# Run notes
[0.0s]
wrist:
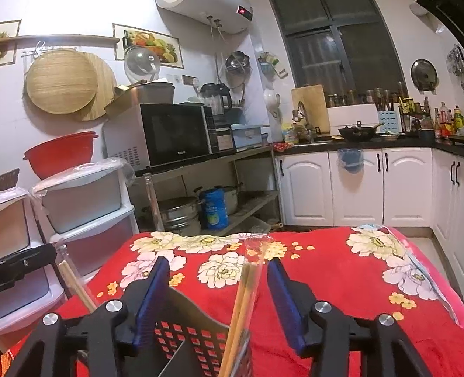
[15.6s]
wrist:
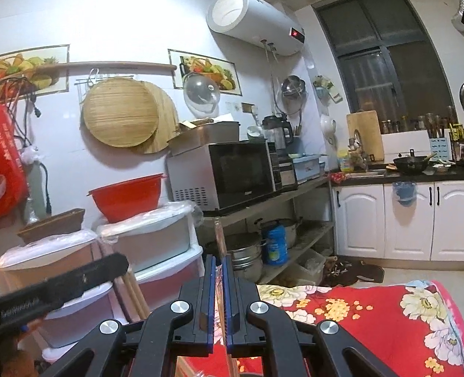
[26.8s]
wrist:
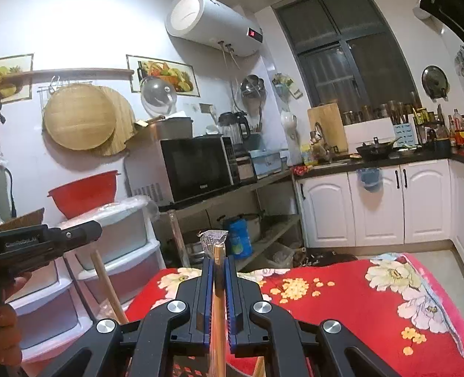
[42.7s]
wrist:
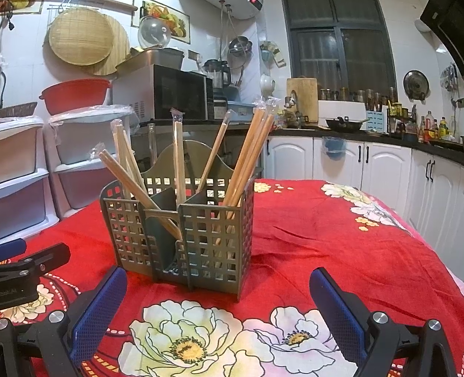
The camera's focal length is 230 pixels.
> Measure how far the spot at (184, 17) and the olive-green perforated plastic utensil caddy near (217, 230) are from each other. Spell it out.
six feet
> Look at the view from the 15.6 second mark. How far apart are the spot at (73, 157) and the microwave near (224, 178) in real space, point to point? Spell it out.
two feet
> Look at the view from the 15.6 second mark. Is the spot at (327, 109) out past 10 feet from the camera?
no
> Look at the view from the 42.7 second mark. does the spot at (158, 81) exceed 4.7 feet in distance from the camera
no
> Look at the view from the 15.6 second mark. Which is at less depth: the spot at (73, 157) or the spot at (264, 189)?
the spot at (73, 157)
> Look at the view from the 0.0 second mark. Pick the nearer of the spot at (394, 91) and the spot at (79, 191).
the spot at (79, 191)
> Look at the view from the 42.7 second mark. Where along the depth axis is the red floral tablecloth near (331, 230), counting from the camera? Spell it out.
one foot
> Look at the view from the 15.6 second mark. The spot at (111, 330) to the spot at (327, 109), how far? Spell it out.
eight feet
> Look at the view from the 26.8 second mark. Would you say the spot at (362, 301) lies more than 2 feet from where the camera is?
no
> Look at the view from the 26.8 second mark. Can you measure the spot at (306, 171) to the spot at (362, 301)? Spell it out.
five feet
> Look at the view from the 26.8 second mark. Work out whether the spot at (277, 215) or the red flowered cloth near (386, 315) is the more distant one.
the spot at (277, 215)
